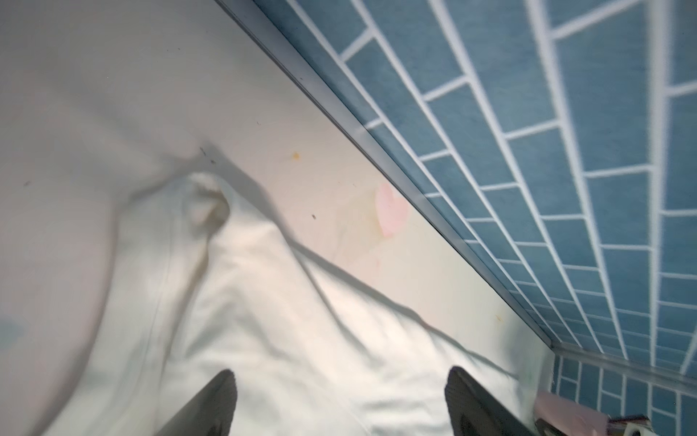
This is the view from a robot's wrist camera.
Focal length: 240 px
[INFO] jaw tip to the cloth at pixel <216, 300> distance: 10.0 centimetres
